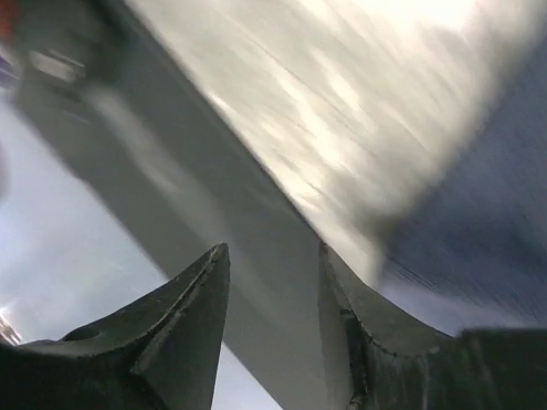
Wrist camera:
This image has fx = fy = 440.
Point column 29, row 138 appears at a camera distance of 293mm.
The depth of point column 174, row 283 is 107mm.
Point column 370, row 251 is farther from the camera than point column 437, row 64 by 53mm.
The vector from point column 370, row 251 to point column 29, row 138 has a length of 240mm.
